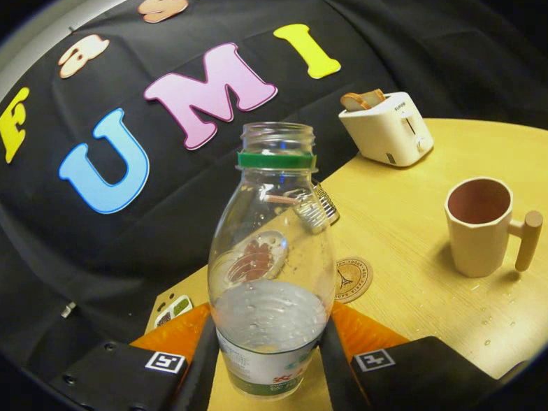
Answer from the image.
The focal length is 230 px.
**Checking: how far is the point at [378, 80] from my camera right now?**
743 millimetres

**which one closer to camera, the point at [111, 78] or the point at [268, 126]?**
the point at [268, 126]

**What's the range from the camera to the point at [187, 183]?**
631 millimetres

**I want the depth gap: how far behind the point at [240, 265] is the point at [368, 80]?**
640 millimetres

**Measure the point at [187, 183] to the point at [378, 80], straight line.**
871 millimetres

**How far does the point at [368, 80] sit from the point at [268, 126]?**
919 millimetres

